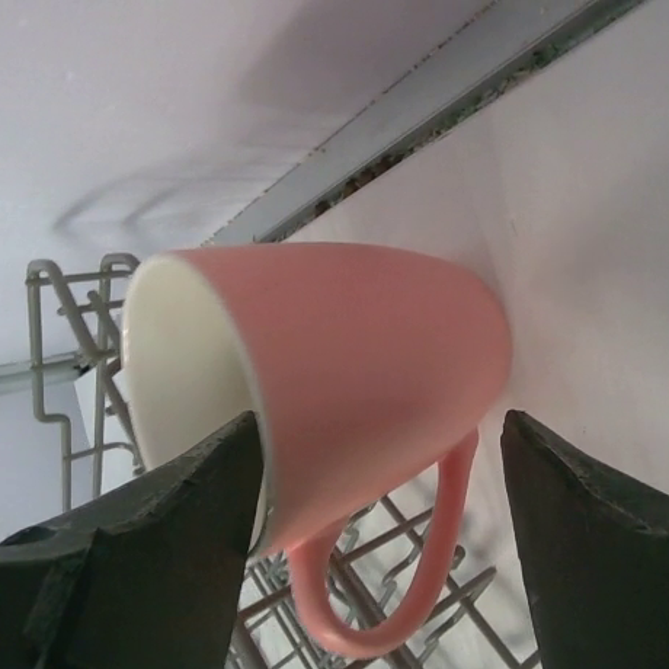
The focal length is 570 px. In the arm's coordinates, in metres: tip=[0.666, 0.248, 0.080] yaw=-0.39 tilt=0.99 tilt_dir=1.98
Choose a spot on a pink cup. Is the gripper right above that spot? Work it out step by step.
Pink cup: pixel (367, 352)
Spot straight below the gripper: (479, 381)
Gap right in the image ≈ 0.005 m, after correcting for the viewing angle (in raw pixels, the point is left of the landing spot)
Gap up in the image ≈ 0.019 m
Image right, in the arm's axes = (cos(yaw), sin(yaw)) = (cos(-0.39), sin(-0.39)) = (0.925, -0.380)
Image up, in the arm's axes = (-sin(yaw), cos(yaw)) = (0.380, 0.925)
Move = gap right × image right + gap up × image up = 0.005 × (0.925, -0.380) + 0.019 × (0.380, 0.925) = (0.012, 0.016) m
Target = tip + move = (0.666, 0.248) + (0.012, 0.016) = (0.678, 0.264) m
Length of the move = √(0.012² + 0.016²) = 0.02000 m
Lined up (within 0.02 m)? 0.02000 ≥ 0.02, so no
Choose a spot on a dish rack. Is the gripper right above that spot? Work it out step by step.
Dish rack: pixel (377, 534)
Spot straight below the gripper: (479, 381)
Gap right in the image ≈ -0.067 m
Gap up in the image ≈ -0.093 m
Image right, in the arm's axes = (cos(yaw), sin(yaw)) = (cos(-0.39), sin(-0.39)) = (0.925, -0.380)
Image up, in the arm's axes = (-sin(yaw), cos(yaw)) = (0.380, 0.925)
Move = gap right × image right + gap up × image up = -0.067 × (0.925, -0.380) + (-0.093) × (0.380, 0.925) = (-0.097, -0.061) m
Target = tip + move = (0.666, 0.248) + (-0.097, -0.061) = (0.569, 0.187) m
Length of the move = √((-0.097)² + (-0.061)²) = 0.115 m
Lined up (within 0.02 m)? 0.115 ≥ 0.02, so no
